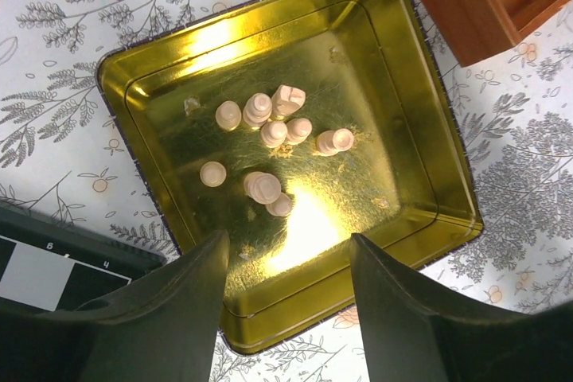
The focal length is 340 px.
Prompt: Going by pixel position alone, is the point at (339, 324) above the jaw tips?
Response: No

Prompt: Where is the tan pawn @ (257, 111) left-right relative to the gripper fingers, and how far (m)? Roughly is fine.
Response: Left by 0.02 m

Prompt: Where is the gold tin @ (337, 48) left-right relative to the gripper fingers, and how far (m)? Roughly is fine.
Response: Right by 0.03 m

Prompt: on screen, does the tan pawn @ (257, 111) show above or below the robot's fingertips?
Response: Above

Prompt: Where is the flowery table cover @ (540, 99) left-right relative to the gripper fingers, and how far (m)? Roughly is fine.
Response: Right by 0.20 m

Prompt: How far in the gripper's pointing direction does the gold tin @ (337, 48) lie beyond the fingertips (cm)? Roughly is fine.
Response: 14 cm

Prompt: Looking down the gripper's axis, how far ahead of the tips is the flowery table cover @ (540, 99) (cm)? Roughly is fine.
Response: 15 cm

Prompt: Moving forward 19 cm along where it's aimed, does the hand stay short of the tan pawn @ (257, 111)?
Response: No

